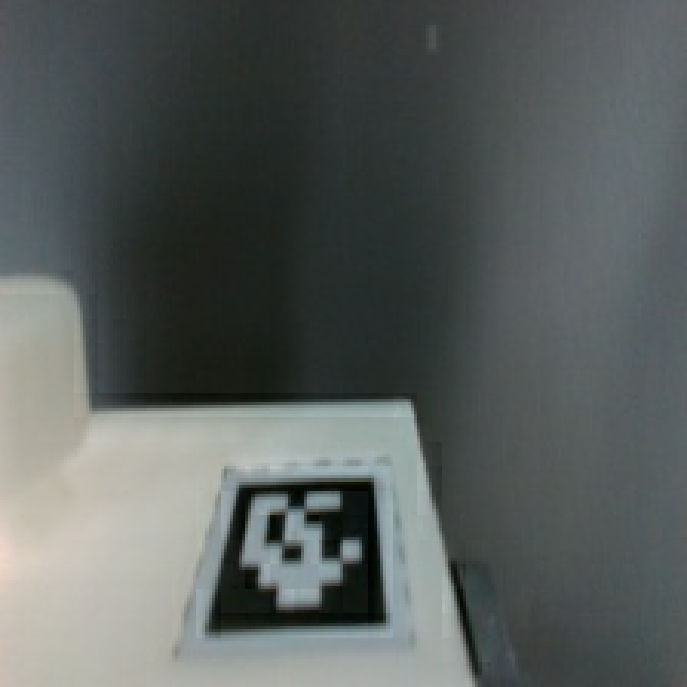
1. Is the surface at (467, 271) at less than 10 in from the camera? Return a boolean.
True
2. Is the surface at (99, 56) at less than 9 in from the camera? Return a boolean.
True
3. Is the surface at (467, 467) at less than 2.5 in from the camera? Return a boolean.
False
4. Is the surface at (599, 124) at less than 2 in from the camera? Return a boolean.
False
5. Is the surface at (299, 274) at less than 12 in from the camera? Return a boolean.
True
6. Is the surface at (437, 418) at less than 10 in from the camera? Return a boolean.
True
